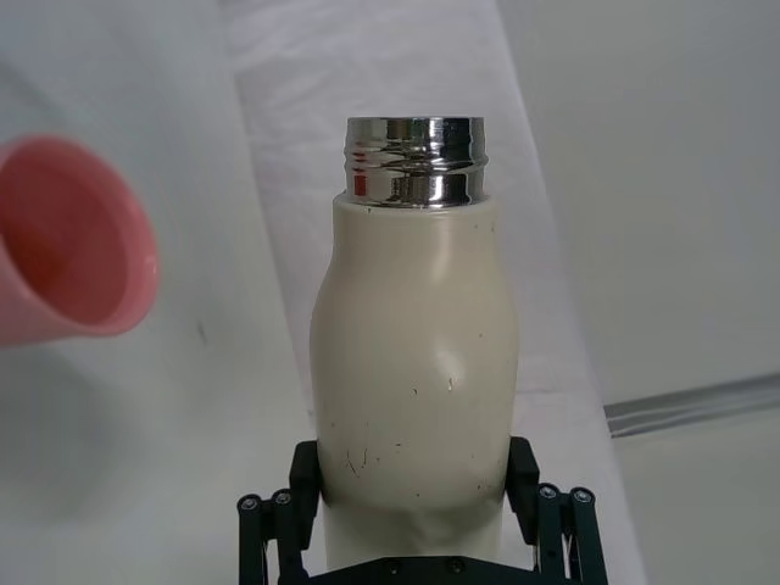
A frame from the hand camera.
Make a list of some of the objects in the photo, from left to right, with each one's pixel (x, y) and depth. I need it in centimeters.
pink cup: [78, 256]; 18.7 cm
white cloth: [302, 67]; 58.2 cm

